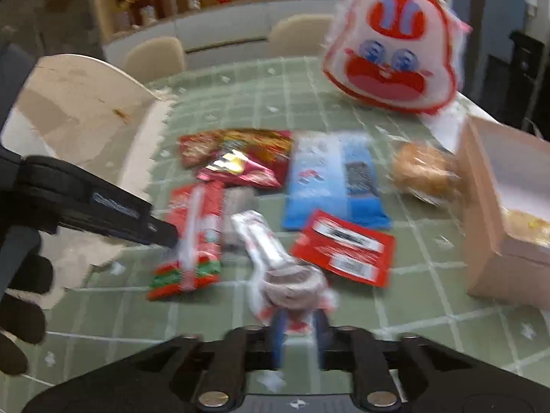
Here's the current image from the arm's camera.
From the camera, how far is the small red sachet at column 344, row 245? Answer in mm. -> 224
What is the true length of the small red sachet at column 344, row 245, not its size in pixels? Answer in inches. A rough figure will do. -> 3
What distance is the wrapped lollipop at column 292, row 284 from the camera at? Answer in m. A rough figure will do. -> 0.20
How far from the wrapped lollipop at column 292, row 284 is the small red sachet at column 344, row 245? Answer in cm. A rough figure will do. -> 5
